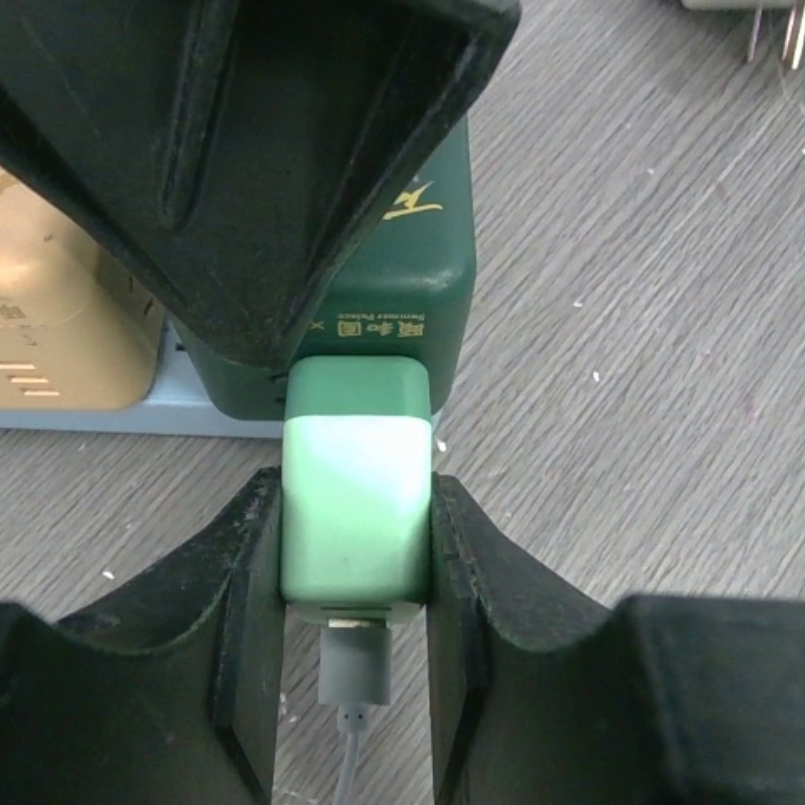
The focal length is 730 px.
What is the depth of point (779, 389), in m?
0.205
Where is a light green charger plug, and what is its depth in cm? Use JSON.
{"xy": [358, 440], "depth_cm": 12.7}
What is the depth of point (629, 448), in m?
0.200
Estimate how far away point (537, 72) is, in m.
0.250
